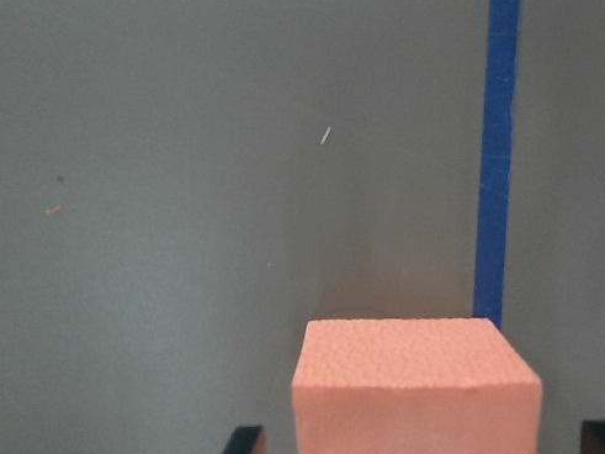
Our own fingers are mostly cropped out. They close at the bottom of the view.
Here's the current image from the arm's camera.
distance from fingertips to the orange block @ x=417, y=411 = 2.4 centimeters
